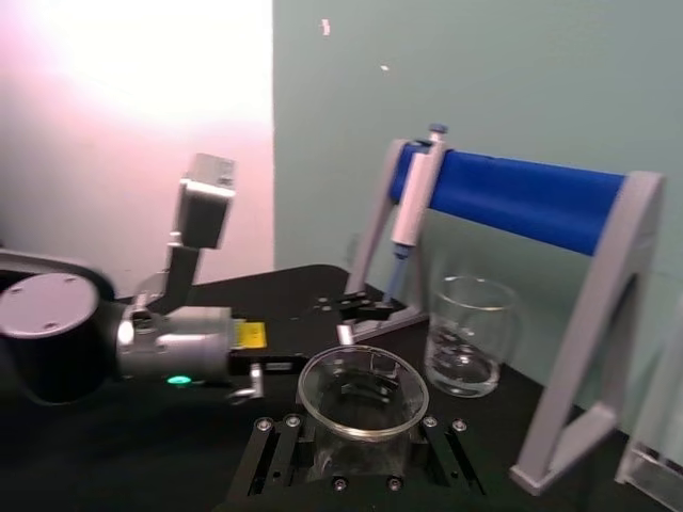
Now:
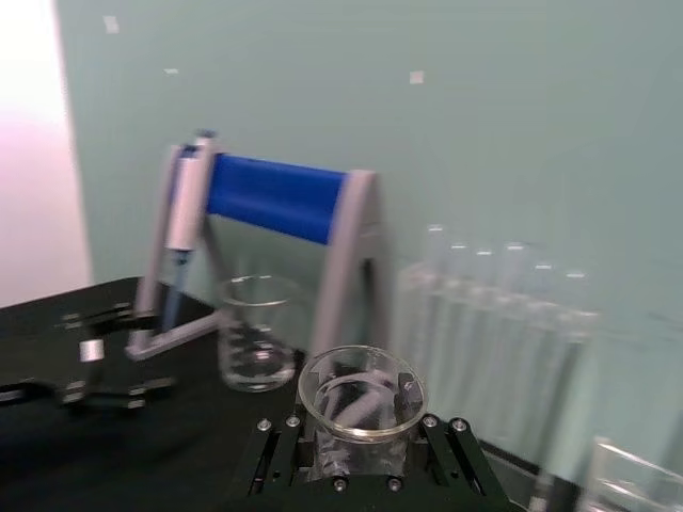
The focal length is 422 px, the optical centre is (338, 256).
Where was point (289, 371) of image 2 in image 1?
[492, 383]
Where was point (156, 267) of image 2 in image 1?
[368, 258]
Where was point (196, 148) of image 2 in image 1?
[429, 144]
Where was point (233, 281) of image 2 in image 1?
[446, 279]
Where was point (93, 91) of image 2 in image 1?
[300, 90]
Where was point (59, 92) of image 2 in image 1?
[268, 92]
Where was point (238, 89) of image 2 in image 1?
[461, 84]
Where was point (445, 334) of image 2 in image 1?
out of view
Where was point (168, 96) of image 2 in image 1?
[377, 93]
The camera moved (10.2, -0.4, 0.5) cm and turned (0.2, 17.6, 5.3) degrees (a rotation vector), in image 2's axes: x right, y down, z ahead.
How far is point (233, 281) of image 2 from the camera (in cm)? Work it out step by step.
In image 1: (446, 279)
Lens distortion: small
Corrected for the turn = (446, 279) rotated by (-0.2, -17.6, -5.3) degrees = (316, 276)
Disparity in x = 316 - 233 = 83 px
Pixels from centre = 316 - 338 = -22 px
Depth = (focal length · move right - pixels from centre · move ahead) / disparity = (422 · 10.2 - (-22) · 0.5) / 83 = (4304.4 - (-11)) / 83 = 4315.4 / 83 = 52.0 cm
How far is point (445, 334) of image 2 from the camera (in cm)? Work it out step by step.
In image 1: out of view, so can't triangulate
Depth by eye ≈ 44.7 cm
